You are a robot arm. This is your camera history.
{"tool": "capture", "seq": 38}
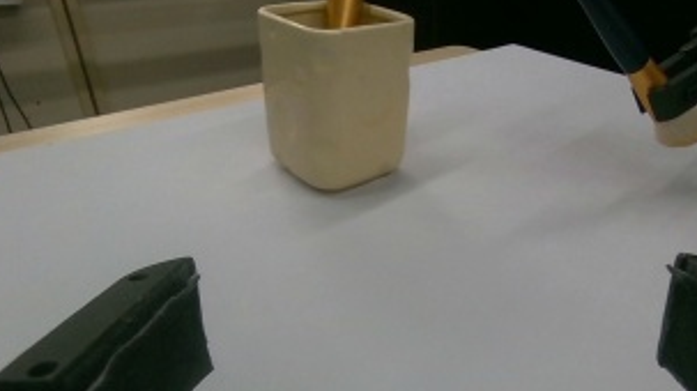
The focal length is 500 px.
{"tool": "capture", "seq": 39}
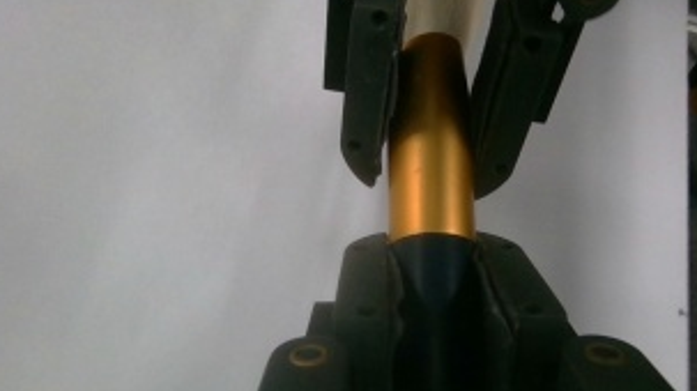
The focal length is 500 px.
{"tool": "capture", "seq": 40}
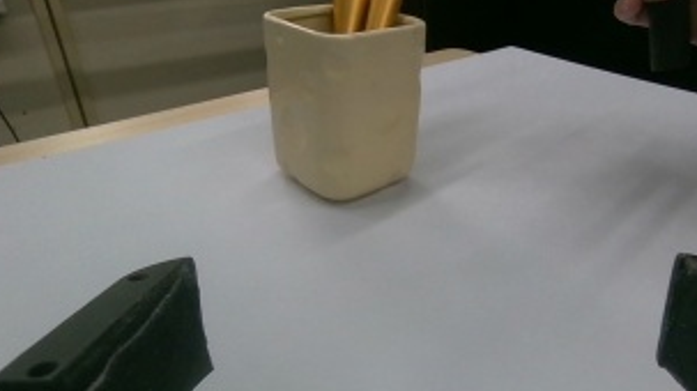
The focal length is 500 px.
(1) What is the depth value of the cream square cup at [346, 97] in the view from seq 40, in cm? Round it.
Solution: Approximately 29 cm.
